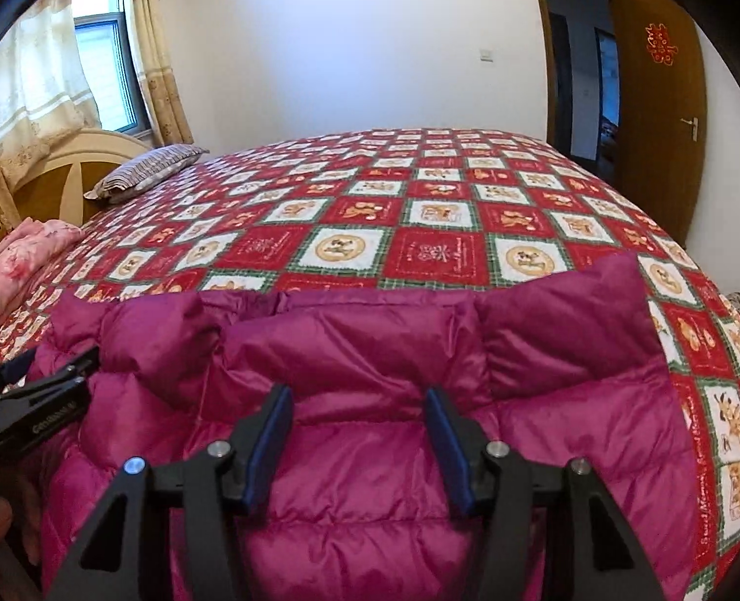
- What's the z-distance of pixel (270, 452) from the camera, in centimetres?
- 7.5 cm
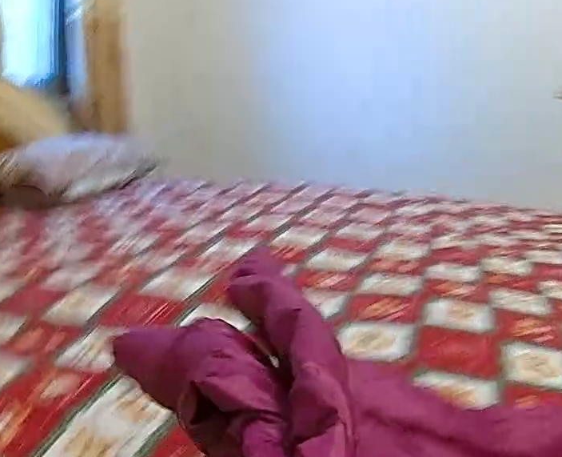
- What's the z-distance of the pale pillow near (65, 163) from the camera, in centimetres?
- 130.9 cm
